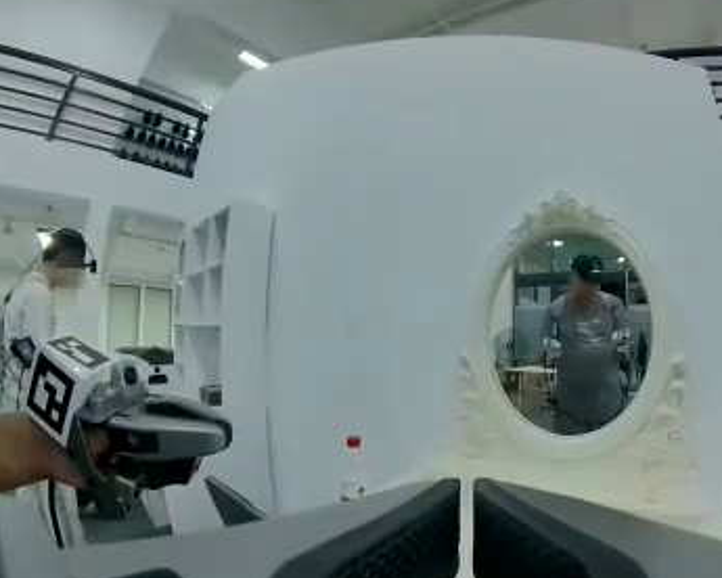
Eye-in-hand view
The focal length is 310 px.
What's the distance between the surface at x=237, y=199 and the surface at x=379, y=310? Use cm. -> ~110.5 centimeters
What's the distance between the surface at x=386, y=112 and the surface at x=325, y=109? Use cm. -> ~52.7 centimeters
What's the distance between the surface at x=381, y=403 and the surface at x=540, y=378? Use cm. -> ~57.7 centimeters
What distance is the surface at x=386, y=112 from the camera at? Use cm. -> ~132.6 centimeters
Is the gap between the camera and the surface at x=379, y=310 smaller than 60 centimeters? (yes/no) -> no
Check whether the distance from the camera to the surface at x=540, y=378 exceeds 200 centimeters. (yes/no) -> no
